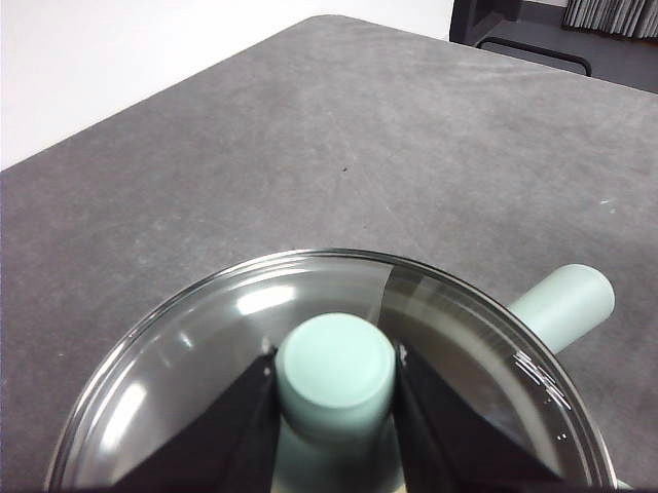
front-most of the spot at (517, 223), the spot at (342, 95) ... the spot at (517, 223)
front-most of the spot at (71, 349), the spot at (537, 202) ... the spot at (71, 349)
front-most of the spot at (466, 165), the spot at (609, 43) ... the spot at (466, 165)
the spot at (506, 290) distance from lens ... 376 mm
distance the spot at (537, 202) to the spot at (71, 349) ... 416 mm
